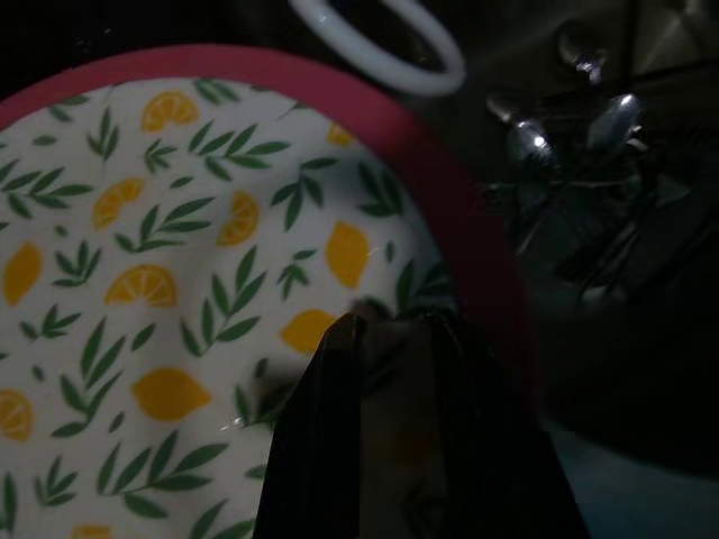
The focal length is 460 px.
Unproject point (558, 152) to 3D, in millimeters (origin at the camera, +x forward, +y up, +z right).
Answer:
(394, 93, 173)

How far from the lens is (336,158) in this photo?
0.412 feet

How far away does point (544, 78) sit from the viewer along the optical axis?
429mm

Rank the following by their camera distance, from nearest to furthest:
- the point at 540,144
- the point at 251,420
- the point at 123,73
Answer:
the point at 251,420 → the point at 123,73 → the point at 540,144

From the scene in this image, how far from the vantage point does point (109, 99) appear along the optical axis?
0.15m

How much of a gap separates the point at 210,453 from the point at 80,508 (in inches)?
1.70

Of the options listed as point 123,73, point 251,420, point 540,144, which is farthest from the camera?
point 540,144

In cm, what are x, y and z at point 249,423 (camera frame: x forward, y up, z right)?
(11.5, -4.2, -2.8)

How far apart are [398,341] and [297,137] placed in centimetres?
6.6

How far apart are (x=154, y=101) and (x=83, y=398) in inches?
3.76

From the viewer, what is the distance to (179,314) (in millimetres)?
130

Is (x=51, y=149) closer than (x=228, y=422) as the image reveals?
No

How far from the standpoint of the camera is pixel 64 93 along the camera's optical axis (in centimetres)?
16.2

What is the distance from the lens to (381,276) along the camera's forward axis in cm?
11.6

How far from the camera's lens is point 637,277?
1.197 ft

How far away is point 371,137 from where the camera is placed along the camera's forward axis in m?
0.12

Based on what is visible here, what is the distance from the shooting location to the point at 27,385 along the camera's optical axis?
138 mm

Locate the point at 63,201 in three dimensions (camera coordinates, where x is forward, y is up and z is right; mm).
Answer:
(152, 19, -101)

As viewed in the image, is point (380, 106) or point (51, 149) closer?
point (380, 106)

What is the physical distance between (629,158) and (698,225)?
78mm

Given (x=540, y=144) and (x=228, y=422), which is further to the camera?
(x=540, y=144)

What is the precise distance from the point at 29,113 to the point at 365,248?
140mm
